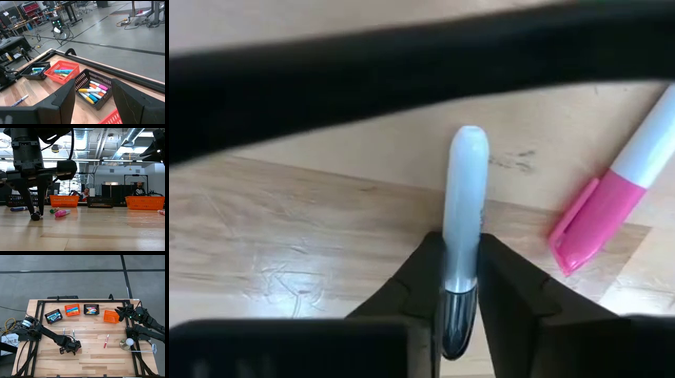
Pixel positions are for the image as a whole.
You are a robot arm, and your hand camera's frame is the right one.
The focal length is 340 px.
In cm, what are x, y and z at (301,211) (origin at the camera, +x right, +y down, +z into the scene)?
(-3.2, 0.6, 9.2)

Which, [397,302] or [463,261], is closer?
[397,302]

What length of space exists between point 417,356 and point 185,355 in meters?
0.026

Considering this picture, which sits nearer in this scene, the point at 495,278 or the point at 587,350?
the point at 587,350

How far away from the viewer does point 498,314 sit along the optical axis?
3.18 inches

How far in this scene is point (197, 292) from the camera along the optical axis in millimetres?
98

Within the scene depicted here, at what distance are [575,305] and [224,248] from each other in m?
0.088

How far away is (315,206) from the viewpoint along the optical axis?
9.2cm

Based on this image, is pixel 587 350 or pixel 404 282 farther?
pixel 404 282

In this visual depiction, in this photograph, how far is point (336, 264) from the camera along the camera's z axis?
0.333ft

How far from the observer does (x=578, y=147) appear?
0.094 metres

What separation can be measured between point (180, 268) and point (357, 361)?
8.3 centimetres

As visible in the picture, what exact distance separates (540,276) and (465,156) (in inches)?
1.37

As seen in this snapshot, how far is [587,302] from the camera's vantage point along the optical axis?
63 millimetres

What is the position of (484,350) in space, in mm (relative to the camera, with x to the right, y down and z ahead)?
(23, 61, 127)

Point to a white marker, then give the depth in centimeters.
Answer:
(459, 215), 9.4 centimeters

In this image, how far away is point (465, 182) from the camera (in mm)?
91

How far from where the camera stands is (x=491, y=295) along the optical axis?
0.281 feet
